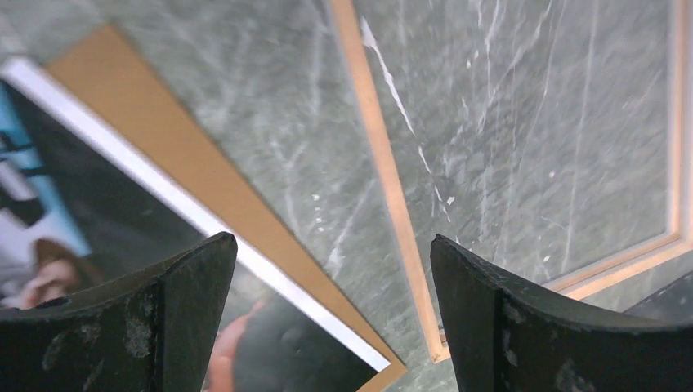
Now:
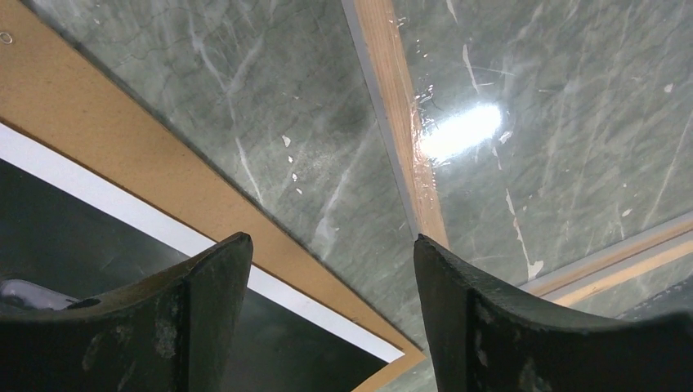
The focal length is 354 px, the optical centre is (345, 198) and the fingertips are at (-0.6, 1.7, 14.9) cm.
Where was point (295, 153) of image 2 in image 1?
[320, 205]
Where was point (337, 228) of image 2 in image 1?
[343, 256]
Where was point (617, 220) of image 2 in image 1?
[540, 264]
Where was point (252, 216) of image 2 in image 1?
[290, 244]
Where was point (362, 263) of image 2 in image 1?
[359, 284]
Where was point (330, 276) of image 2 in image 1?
[338, 292]
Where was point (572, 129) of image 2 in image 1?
[494, 197]
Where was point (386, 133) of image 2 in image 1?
[379, 191]
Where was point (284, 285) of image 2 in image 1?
[306, 295]
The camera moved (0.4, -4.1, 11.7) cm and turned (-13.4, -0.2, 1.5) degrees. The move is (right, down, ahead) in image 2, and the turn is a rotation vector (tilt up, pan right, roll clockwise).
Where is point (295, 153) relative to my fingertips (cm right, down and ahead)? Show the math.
Same point in image 1: (320, 205)
Lens distortion: small
Without the rotation = (320, 205) rotated by (13.4, 0.2, -1.5) degrees = (320, 122)
Parallax in y = 122 - 153 = -31 px
Pixels from centre = 122 - 198 = -76 px
Depth = (focal length · move down - pixels from centre · move ahead) / parallax = (354 · (-4.1) - (-76) · 11.7) / (-31) = (-1451.4 - (-889.2)) / (-31) = -562.2 / (-31) = 18.1 cm
Right of the camera = (x - centre x) · depth / focal length = (295 - 345) · 18.1 / 354 = -2.6 cm
Down from the camera = (y - centre y) · depth / focal length = (153 - 198) · 18.1 / 354 = -2.3 cm
Offset = (right, down, depth) - fingertips = (-2.6, -2.3, 18.1) - (-0.6, 1.7, 14.9) = (-2.0, -4.0, 3.2) cm
Between the fingers? no
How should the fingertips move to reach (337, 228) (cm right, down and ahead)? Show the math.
Same point in image 1: (343, 256)
Lens distortion: small
Without the rotation = (343, 256) rotated by (13.4, 0.2, -1.5) degrees = (345, 173)
Parallax in y = 173 - 228 = -55 px
Pixels from centre = 173 - 198 = -25 px
Depth = (focal length · move down - pixels from centre · move ahead) / parallax = (354 · (-4.1) - (-25) · 11.7) / (-55) = (-1451.4 - (-292.5)) / (-55) = -1158.9 / (-55) = 21.1 cm
Right of the camera = (x - centre x) · depth / focal length = (337 - 345) · 21.1 / 354 = -0.5 cm
Down from the camera = (y - centre y) · depth / focal length = (228 - 198) · 21.1 / 354 = 1.8 cm
Offset = (right, down, depth) - fingertips = (-0.5, 1.8, 21.1) - (-0.6, 1.7, 14.9) = (0.1, 0.1, 6.2) cm
Between the fingers? no
